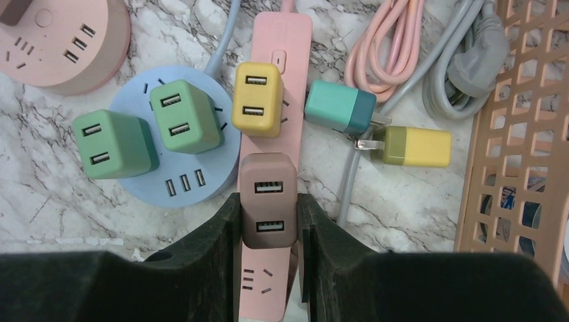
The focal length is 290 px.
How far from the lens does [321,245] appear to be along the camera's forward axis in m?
0.08

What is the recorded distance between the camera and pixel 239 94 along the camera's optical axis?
17.0cm

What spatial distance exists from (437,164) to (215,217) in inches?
6.15

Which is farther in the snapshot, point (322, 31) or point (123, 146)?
point (322, 31)

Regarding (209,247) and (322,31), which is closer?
(209,247)

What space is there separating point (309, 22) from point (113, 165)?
16.4 centimetres

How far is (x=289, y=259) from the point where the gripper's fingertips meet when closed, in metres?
0.08

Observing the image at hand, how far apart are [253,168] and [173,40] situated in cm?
18.1

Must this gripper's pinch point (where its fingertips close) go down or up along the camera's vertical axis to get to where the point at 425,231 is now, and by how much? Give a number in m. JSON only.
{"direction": "down", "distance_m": 0.037}

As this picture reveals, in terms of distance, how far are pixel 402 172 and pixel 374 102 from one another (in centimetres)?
7.1

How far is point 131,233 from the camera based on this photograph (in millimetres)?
250

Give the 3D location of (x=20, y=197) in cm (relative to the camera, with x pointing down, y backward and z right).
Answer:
(3.1, -25.7, -23.8)

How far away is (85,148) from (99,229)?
11.1cm

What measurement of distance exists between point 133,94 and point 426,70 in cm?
22.0

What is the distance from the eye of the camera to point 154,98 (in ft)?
0.56

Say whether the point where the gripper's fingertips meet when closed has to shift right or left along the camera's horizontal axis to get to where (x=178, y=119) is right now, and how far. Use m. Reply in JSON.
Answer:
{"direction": "left", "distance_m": 0.057}

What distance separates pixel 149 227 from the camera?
0.817ft

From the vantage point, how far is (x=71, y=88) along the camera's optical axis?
0.779ft

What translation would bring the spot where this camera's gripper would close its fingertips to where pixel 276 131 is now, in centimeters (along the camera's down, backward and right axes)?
(-3.9, -4.1, 0.0)

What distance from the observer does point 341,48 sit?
238 mm

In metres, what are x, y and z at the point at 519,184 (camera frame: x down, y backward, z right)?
(0.013, -0.174, 0.141)

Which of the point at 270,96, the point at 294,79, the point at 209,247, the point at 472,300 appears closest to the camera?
the point at 472,300

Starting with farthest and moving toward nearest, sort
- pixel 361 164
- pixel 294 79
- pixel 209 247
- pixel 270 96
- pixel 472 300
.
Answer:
pixel 361 164 > pixel 294 79 > pixel 270 96 > pixel 209 247 > pixel 472 300

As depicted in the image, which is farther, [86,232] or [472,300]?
[86,232]

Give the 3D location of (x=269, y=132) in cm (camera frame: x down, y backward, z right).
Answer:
(-1.9, -17.9, -1.1)

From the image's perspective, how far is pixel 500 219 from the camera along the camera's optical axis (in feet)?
0.64

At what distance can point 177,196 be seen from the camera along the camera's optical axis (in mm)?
218
